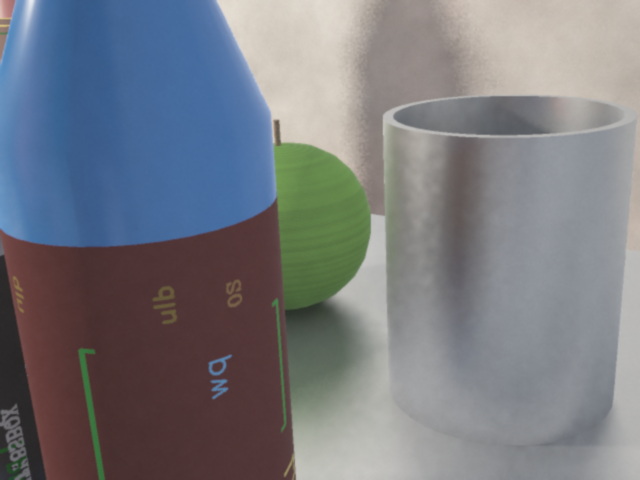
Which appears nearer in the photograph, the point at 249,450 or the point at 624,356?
the point at 249,450

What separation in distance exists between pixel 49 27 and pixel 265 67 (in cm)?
52.7

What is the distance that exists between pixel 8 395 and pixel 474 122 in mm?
167

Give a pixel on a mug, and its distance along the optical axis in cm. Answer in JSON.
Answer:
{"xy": [506, 262], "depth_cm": 20.5}

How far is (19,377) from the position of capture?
17.2cm

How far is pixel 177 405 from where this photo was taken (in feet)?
0.434

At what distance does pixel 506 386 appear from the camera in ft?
0.709

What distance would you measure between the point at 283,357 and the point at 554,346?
0.310 ft

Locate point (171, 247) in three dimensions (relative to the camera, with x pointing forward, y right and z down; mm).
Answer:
(124, -24, 1)

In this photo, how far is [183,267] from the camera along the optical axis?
0.413 ft

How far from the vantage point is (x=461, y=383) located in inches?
8.68

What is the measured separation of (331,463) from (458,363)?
0.045 meters

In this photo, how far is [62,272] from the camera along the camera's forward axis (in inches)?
4.91

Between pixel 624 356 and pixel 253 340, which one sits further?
pixel 624 356

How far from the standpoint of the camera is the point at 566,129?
0.821ft

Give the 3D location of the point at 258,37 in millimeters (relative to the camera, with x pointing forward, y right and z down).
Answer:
(630, -50, -164)

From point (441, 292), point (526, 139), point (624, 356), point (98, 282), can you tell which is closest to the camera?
point (98, 282)

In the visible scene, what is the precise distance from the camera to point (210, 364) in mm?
133
